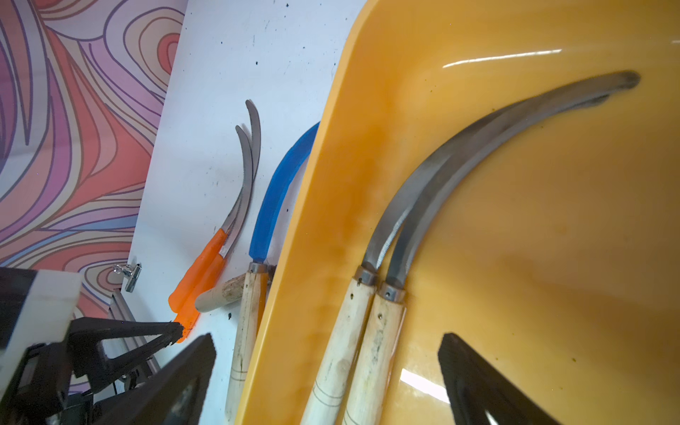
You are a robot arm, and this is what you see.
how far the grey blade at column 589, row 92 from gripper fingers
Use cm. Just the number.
17.0
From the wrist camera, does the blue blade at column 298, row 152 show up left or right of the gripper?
left
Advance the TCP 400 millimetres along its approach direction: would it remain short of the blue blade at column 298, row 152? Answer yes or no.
no
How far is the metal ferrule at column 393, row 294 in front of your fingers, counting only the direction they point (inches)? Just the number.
2.1
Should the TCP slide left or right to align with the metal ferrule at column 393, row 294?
right
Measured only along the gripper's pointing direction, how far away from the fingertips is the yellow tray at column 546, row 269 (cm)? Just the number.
3.8
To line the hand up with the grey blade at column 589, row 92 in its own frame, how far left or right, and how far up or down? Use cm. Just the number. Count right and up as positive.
(13.0, 8.5)
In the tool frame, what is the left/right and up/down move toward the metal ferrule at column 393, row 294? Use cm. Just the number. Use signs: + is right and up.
(4.0, -2.4)
